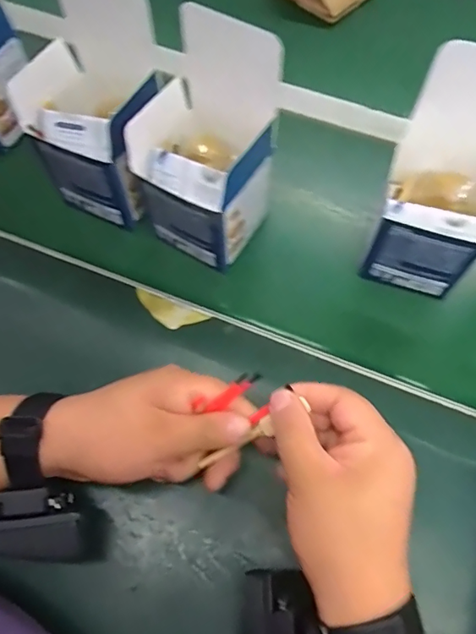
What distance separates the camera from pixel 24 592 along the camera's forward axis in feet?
1.091

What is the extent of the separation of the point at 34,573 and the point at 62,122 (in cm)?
33.1

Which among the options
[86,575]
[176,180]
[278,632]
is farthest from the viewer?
[176,180]

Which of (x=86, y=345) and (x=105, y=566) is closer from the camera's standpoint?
(x=105, y=566)

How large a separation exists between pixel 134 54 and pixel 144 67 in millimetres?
29

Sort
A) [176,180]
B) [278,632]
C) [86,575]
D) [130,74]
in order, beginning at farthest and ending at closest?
[130,74] → [176,180] → [86,575] → [278,632]

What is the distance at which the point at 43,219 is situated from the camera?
531mm

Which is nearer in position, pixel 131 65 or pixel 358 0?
pixel 131 65

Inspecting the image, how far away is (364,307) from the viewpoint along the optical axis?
46.7 cm

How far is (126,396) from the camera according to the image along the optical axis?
1.047 ft

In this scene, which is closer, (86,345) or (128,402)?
(128,402)

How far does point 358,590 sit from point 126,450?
152mm

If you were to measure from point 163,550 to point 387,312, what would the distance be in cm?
28.7

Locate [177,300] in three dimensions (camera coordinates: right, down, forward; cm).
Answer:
(-5.3, -1.5, 42.9)

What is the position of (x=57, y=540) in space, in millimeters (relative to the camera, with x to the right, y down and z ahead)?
(-108, 135, 305)

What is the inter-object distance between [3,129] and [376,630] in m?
0.500

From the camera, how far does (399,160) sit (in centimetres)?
38.1

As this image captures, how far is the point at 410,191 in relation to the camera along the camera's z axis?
1.263ft

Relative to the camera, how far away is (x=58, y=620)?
1.090 feet

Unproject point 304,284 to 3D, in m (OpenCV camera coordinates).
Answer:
(0.066, -0.032, 0.470)

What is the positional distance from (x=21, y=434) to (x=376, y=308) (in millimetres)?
324

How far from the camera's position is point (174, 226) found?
415 mm

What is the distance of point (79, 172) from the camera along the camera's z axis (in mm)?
399
